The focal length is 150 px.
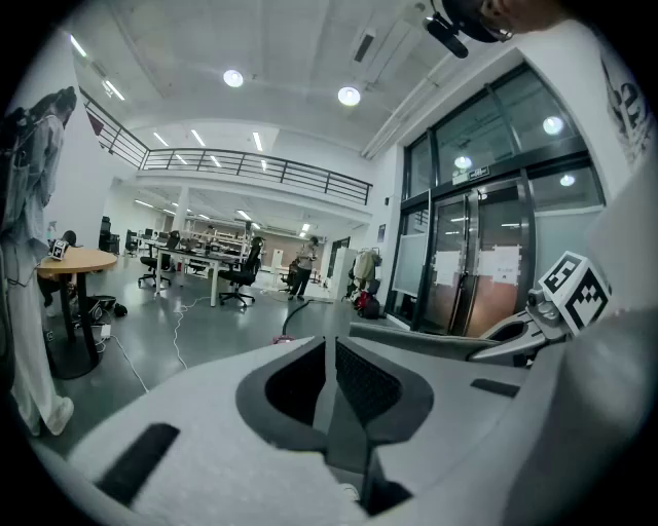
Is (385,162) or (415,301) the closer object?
(415,301)

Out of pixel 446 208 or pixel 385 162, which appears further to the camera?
pixel 385 162

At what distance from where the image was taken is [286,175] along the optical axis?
3990 millimetres

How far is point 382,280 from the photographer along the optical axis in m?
3.437

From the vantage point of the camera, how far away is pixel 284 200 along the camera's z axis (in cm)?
381.3

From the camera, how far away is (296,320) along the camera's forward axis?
2368mm

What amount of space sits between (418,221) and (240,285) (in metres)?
3.768

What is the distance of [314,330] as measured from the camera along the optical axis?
2.121m

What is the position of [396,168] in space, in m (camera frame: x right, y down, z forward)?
(1.718, -2.381, 3.404)

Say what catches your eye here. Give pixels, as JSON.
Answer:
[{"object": "dust bag", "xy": [433, 342]}]

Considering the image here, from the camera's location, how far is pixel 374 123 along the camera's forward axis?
3.407 meters

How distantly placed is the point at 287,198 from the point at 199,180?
2562 millimetres

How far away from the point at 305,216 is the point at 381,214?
8.548ft

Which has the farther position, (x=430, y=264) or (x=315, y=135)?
(x=315, y=135)

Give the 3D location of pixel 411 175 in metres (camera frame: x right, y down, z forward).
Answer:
(2.131, -2.247, 3.390)

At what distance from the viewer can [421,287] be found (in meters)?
2.573

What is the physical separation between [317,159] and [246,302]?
431.9cm

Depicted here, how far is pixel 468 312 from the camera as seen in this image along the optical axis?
166.7 cm
